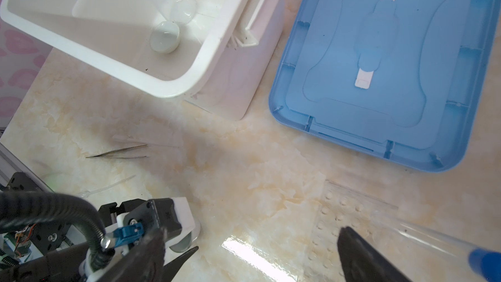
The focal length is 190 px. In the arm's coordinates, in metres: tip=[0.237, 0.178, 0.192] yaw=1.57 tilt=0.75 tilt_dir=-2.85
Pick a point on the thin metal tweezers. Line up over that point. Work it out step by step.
Thin metal tweezers: at (118, 152)
Spot straight below the gripper: (282, 201)
Error right in the picture ~ -0.310 m
Error up in the picture ~ 0.079 m
Picture right, in the arm's axes = (cos(yaw), sin(yaw)) = (cos(1.57), sin(1.57)) = (0.001, 1.000)
Picture up, in the arm's axes = (-sin(yaw), cos(yaw)) = (-1.000, 0.001)
Move = error right * picture right + error up * picture up = -0.310 * (0.001, 1.000) + 0.079 * (-1.000, 0.001) = (-0.079, -0.310) m
New position = tip + move = (0.237, 0.178) + (-0.079, -0.310) = (0.158, -0.132) m
Length of the move = sqrt((-0.079)**2 + (-0.310)**2) = 0.320 m
Lined up already (within 0.02 m)? 0.320 >= 0.02, so no
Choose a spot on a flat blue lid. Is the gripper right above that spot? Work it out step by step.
Flat blue lid: at (390, 64)
Spot straight below the gripper: (282, 201)
Error right in the picture ~ 0.160 m
Error up in the picture ~ 0.175 m
Picture right, in the arm's axes = (cos(yaw), sin(yaw)) = (cos(1.57), sin(1.57)) = (0.001, 1.000)
Picture up, in the arm's axes = (-sin(yaw), cos(yaw)) = (-1.000, 0.001)
Move = error right * picture right + error up * picture up = 0.160 * (0.001, 1.000) + 0.175 * (-1.000, 0.001) = (-0.175, 0.160) m
New position = tip + move = (0.237, 0.178) + (-0.175, 0.160) = (0.062, 0.338) m
Length of the move = sqrt((-0.175)**2 + 0.160**2) = 0.237 m
Lined up (within 0.02 m)? 0.237 >= 0.02, so no
